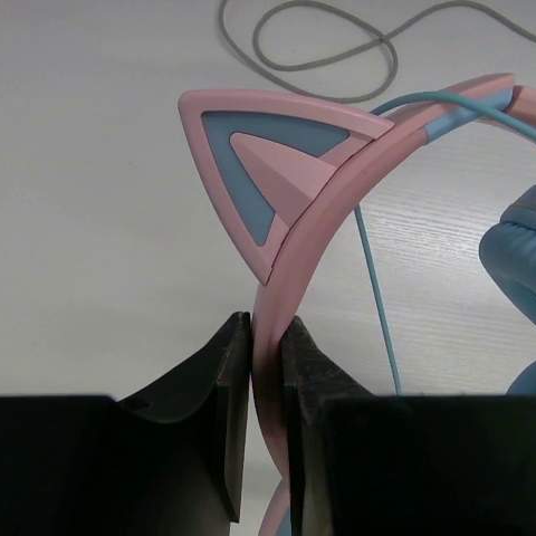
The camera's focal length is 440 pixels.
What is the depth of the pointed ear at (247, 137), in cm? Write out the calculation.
True size ≈ 4.0 cm
Endpoints: (190, 92), (317, 194)
Apparent size = √((317 − 190)² + (194 − 92)²) = 163 px
Depth = focal length × true size / apparent size = 440 × 4.0 / 163 = 10.8 cm
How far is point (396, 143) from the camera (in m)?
0.109
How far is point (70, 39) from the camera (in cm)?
39.3
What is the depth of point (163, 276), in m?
0.371
